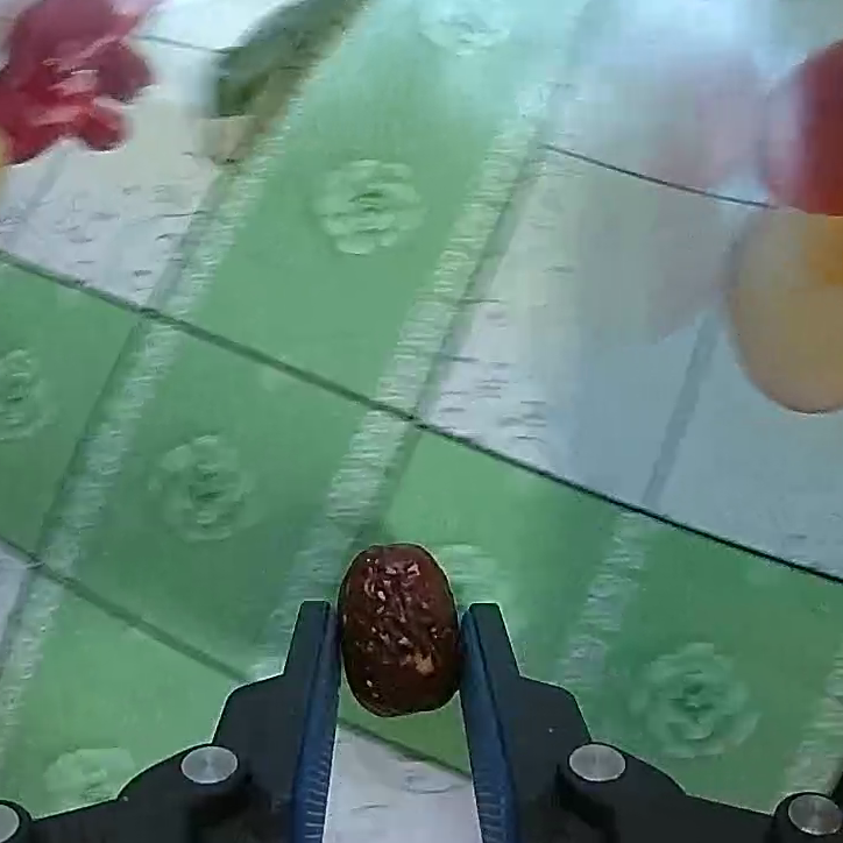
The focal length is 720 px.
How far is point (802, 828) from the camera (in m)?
0.061
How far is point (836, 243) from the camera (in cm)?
11.6
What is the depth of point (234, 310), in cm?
14.5
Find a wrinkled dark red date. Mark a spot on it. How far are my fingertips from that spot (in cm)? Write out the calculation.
Where the fingertips would meet: at (390, 642), depth ≈ 12.9 cm
Wrinkled dark red date: at (397, 629), depth ≈ 11.1 cm
Ahead = object depth − fingertip depth = 11.1 − 12.9 = -1.8 cm
Right of the fingertips ≈ 0.1 cm
Down from the fingertips ≈ -0.7 cm
Total distance = √(ahead² + right² + down²) = √((-1.8)² + 0.1² + (-0.7)²) = 1.9 cm
